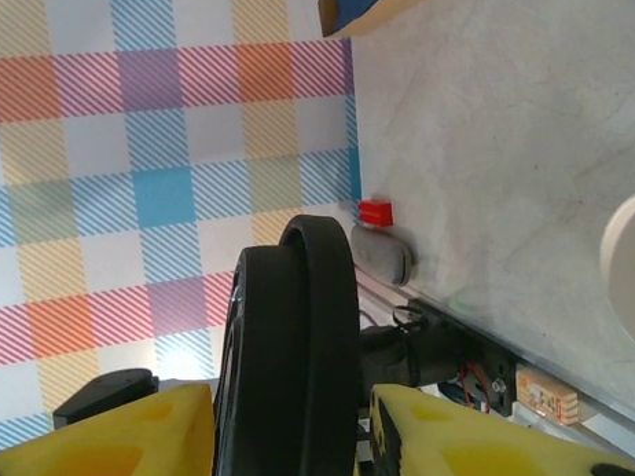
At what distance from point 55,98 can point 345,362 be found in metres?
0.766

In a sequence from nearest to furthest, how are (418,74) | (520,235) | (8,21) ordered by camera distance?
(520,235)
(418,74)
(8,21)

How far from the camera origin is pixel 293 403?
102 mm

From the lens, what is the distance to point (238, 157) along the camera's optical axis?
2.738ft

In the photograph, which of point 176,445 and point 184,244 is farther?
point 184,244

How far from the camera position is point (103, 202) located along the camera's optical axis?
0.780 m

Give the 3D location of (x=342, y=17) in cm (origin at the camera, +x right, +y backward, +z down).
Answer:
(3.4, -71.7, -29.8)

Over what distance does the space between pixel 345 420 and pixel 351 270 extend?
0.028 metres

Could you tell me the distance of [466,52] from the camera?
21.33 inches

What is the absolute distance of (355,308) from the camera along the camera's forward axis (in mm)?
104

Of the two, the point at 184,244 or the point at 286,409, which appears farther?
the point at 184,244

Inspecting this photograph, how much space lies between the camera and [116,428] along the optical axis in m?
0.073

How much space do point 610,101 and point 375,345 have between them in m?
0.321

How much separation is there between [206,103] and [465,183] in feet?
1.372

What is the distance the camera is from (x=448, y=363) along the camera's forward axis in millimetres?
611

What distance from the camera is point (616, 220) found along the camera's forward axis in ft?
0.920

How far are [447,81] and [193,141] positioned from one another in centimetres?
39.8

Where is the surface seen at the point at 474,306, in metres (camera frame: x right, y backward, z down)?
(0.170, -0.602, 0.073)

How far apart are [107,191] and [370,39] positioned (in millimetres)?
437

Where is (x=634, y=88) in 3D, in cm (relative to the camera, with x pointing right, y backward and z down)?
(21.8, -37.9, -10.3)

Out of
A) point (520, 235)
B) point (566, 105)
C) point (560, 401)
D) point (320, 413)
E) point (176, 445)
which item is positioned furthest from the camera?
point (520, 235)

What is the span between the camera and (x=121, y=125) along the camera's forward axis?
2.517ft

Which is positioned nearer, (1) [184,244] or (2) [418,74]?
(2) [418,74]
